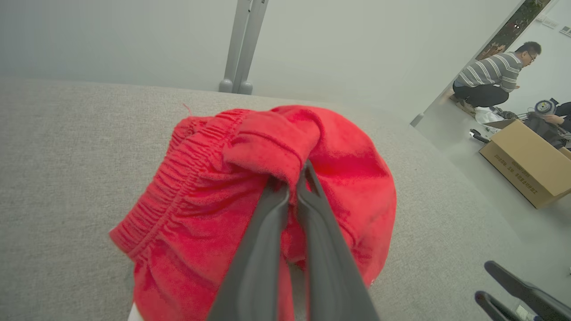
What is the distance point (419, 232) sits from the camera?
12.12 inches

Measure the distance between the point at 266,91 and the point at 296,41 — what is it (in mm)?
188

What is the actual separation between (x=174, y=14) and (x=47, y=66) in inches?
12.41

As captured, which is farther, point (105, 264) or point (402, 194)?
point (402, 194)

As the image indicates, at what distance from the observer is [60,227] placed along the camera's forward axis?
0.163 m

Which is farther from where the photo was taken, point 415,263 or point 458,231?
point 458,231

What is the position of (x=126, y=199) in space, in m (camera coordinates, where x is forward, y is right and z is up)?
(0.196, -0.147, -0.043)

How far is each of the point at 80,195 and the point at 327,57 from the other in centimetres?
75.2

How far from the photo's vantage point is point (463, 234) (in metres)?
0.350

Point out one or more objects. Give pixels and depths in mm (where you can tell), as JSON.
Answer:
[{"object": "person", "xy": [490, 76]}, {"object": "cardboard box", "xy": [526, 169]}, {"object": "waistband", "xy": [178, 178], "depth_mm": 108}]

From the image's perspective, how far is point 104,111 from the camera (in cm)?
26.5

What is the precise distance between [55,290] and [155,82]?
577 mm

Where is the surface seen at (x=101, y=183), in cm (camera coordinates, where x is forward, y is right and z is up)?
(19.9, -17.2, -2.8)

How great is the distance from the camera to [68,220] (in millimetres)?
168

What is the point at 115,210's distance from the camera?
0.187 m

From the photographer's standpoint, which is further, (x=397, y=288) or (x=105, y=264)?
(x=397, y=288)

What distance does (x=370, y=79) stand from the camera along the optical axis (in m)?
0.902

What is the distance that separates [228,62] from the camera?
2.094ft
